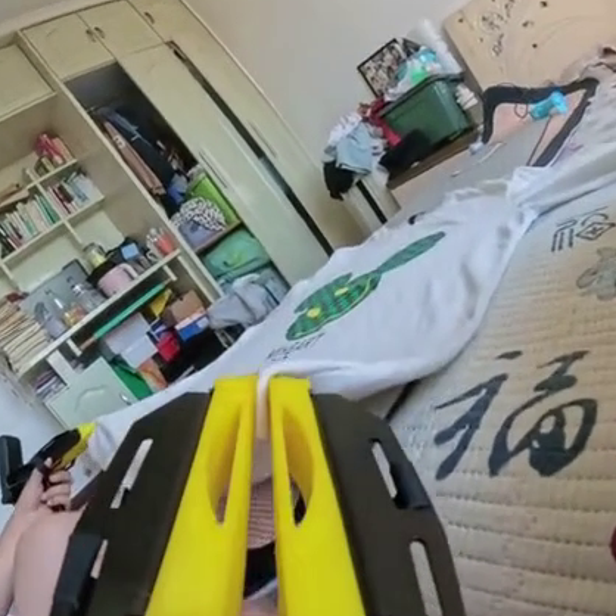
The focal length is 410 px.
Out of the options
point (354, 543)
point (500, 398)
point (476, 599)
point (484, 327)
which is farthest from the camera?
point (484, 327)

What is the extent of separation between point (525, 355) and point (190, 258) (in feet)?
8.210

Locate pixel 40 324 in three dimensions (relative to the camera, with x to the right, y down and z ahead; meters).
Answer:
(-1.486, 0.043, 2.023)

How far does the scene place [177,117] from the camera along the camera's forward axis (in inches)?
106.38

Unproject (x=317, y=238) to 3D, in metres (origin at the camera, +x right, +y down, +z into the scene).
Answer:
(0.075, -0.527, 3.129)

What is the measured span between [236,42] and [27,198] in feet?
6.367

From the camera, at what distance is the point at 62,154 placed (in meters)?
2.620

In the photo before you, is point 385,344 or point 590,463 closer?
point 590,463

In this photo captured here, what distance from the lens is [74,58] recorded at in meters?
2.331

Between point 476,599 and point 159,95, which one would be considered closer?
point 476,599

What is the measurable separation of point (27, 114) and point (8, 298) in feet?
4.204

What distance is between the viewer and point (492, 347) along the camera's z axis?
282 millimetres

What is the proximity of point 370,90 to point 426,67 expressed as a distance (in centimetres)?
67.1

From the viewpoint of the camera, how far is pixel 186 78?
2.783m

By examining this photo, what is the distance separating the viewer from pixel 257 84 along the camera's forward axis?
3.058 metres

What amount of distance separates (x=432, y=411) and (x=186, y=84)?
10.467 feet

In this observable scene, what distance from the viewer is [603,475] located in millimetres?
142

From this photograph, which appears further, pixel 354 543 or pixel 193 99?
pixel 193 99

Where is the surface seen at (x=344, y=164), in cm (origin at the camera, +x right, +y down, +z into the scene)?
(21.1, -81.3, 231.4)

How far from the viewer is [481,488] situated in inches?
7.22

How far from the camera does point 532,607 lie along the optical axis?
12.9 centimetres

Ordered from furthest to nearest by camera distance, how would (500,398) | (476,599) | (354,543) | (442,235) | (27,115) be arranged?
1. (27,115)
2. (442,235)
3. (500,398)
4. (476,599)
5. (354,543)

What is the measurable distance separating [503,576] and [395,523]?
0.126 metres
